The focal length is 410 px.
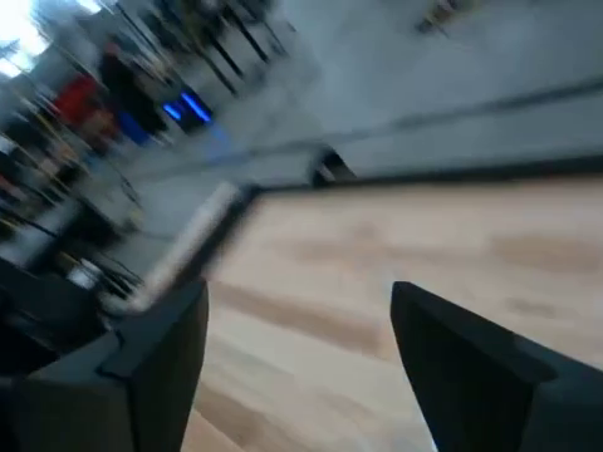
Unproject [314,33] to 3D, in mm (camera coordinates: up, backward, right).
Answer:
(2380, -5058, 152)

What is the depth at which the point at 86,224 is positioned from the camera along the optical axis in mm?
3797

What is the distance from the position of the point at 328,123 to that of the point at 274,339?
8.929 ft

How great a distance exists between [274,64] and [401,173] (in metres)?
5.025

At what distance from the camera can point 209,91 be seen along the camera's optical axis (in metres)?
5.731

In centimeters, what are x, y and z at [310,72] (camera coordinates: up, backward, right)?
(153.9, -410.3, 8.5)

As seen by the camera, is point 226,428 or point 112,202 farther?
point 112,202

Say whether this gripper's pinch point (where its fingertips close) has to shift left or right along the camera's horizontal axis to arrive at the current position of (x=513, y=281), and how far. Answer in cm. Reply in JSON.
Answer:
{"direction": "right", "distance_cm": 18.0}

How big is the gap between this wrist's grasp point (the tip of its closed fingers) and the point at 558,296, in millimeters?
304

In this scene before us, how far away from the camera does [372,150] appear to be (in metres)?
2.445

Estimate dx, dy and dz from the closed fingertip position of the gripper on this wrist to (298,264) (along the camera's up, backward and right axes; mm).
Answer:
(-33, -445, -5)

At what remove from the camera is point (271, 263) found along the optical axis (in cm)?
59.3

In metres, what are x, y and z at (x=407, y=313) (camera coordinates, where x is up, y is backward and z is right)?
(-0.020, -0.096, 0.024)

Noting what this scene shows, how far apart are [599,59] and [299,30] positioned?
431.0 centimetres

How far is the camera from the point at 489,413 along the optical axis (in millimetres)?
69

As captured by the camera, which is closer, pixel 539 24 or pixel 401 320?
pixel 401 320

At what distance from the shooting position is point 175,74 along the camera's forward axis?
5.348 meters

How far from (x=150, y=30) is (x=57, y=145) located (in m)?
1.907

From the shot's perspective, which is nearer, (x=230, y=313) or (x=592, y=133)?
(x=230, y=313)

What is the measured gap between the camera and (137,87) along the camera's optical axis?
5.214 m

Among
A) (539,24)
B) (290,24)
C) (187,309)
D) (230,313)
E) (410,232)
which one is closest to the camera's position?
(187,309)

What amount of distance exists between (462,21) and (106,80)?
422.9 centimetres

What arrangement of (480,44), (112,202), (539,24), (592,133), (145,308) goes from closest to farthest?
(145,308) < (592,133) < (539,24) < (480,44) < (112,202)

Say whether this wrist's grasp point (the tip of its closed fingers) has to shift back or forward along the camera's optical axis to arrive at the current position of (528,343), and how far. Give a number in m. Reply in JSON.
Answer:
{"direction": "back", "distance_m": 0.038}

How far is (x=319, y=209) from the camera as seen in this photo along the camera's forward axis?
0.619 meters

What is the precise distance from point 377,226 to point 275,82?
442.1cm

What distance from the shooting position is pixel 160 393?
2.70 inches
